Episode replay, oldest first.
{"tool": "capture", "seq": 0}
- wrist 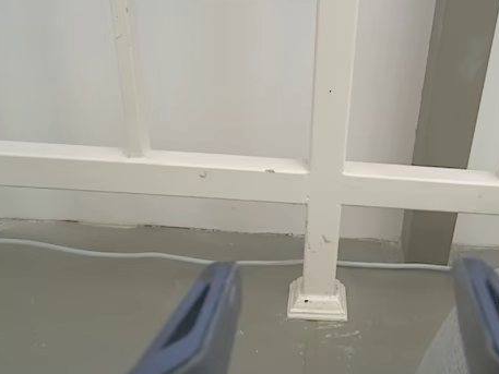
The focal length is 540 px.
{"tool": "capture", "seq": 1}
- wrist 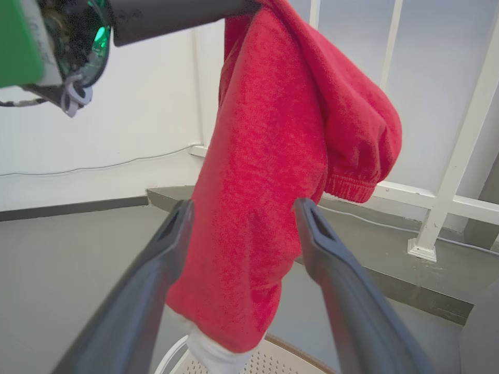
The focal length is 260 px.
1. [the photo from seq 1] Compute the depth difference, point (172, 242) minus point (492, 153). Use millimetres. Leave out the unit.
-713
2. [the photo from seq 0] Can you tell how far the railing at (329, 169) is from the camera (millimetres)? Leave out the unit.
571
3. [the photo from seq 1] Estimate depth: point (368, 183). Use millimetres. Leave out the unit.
189
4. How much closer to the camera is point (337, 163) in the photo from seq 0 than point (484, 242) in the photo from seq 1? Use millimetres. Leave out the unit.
247
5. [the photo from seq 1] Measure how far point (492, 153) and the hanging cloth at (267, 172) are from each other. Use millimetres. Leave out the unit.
974
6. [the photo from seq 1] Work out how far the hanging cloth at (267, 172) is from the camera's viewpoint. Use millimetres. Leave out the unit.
161
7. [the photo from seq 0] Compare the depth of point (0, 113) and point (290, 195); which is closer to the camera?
point (290, 195)
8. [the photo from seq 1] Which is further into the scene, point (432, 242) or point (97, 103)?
point (97, 103)
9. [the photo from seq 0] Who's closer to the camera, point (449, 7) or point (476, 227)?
point (449, 7)
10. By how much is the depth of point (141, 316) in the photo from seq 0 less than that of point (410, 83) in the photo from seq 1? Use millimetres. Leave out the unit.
180
